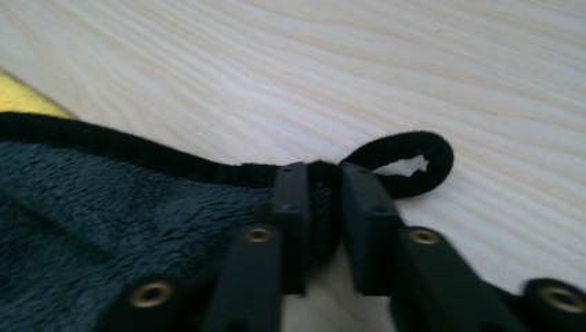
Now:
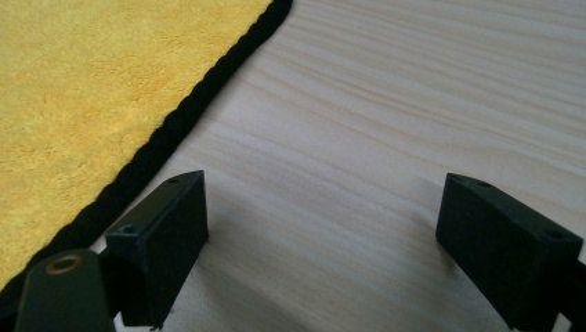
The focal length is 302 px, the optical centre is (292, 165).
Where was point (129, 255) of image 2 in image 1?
on the gripper
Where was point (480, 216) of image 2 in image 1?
on the gripper
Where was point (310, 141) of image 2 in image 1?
out of view
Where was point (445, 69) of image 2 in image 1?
out of view
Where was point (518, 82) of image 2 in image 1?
out of view
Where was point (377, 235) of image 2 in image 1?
out of view
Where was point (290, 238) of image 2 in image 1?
out of view
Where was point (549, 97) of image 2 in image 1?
out of view
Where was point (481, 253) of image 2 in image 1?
on the gripper
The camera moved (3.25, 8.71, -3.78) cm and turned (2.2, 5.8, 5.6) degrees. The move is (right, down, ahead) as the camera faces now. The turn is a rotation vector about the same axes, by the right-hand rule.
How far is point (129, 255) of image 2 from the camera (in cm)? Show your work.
In image 1: it moves with the camera, so can't triangulate
Depth ≈ 6.0 cm
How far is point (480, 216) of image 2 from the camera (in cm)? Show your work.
In image 1: it moves with the camera, so can't triangulate
Depth ≈ 7.1 cm
